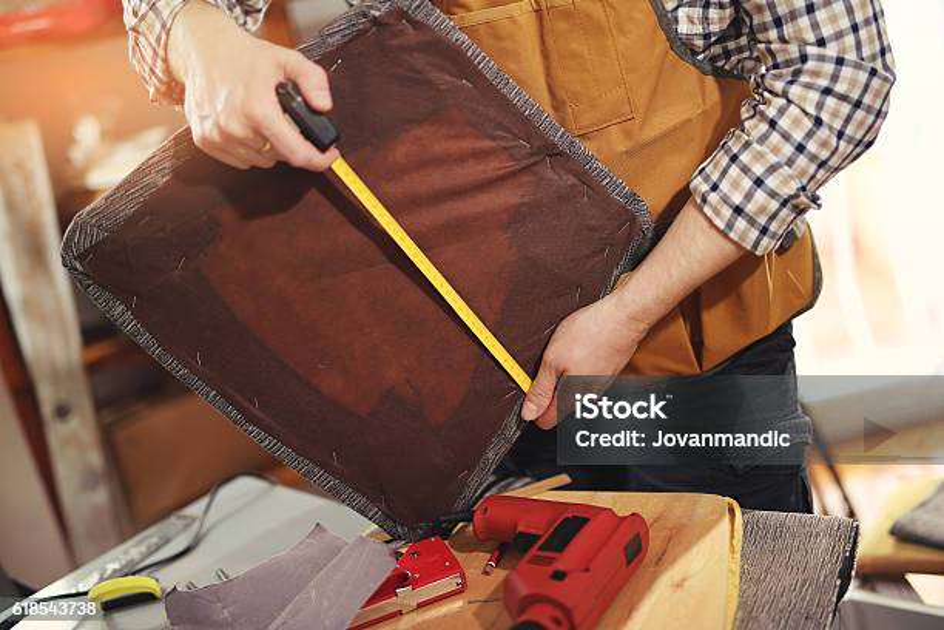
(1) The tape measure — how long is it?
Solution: 1.2 ft
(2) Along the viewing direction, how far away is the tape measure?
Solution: 4.6 ft
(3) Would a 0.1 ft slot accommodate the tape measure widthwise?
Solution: yes
